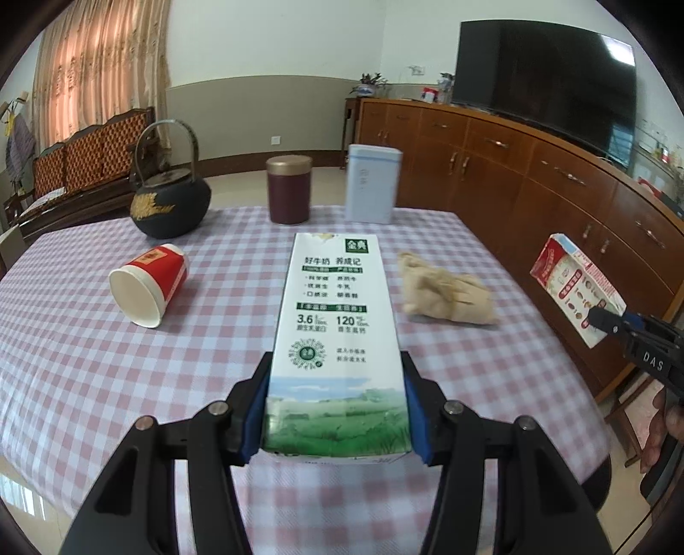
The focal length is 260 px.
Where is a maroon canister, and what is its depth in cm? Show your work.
Pixel: (289, 190)
Edge pixels: (267, 189), (311, 189)
Apparent size = 311 - 267 = 44 px
Real size ≈ 6.7 cm
Depth = focal length * real size / apparent size = 260 * 6.7 / 44 = 39.6 cm
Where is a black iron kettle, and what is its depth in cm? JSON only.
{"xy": [169, 205], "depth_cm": 31.0}
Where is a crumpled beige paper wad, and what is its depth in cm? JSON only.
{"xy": [445, 295], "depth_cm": 23.5}
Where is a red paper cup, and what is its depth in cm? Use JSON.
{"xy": [148, 290], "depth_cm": 19.4}
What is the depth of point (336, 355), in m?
0.102
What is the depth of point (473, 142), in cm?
95.2
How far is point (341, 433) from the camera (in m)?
0.081
